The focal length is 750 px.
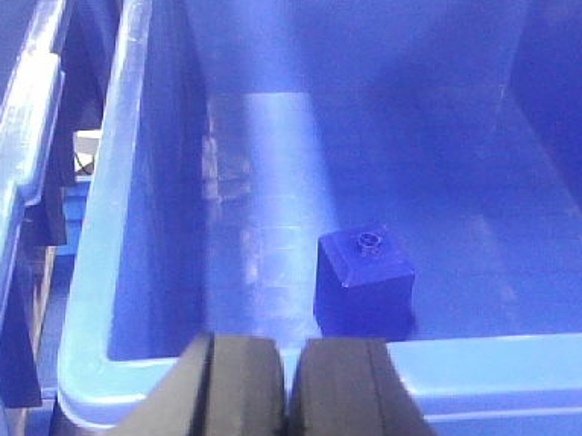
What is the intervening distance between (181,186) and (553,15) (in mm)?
332

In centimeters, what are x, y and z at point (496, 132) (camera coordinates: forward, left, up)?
(66.2, -17.9, 7.5)

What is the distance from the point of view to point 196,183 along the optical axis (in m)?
0.599

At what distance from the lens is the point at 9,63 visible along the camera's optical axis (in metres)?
0.536

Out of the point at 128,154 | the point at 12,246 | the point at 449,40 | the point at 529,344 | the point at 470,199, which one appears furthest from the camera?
the point at 449,40

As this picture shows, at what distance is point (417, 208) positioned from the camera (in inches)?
22.92

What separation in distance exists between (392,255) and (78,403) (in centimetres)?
22.6

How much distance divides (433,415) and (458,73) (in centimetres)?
49.8

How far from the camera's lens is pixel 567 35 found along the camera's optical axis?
598 millimetres

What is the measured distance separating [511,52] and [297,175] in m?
0.241

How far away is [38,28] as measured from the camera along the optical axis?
454mm

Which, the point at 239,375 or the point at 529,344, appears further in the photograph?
the point at 529,344

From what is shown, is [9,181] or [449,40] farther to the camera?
[449,40]

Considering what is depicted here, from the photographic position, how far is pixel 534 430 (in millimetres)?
292

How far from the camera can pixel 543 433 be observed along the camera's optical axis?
295 millimetres

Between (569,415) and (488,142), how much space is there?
0.395m

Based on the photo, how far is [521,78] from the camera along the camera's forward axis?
0.680m

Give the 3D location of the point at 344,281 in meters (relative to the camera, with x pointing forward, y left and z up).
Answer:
(0.420, -0.030, -0.036)

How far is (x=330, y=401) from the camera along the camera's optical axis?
3.92 inches

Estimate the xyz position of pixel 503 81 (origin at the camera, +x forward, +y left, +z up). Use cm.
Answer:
(70.7, -19.9, 12.8)

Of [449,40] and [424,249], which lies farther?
[449,40]

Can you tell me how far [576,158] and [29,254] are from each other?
1.361 ft

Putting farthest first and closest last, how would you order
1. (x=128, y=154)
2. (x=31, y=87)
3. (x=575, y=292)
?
(x=575, y=292) → (x=31, y=87) → (x=128, y=154)
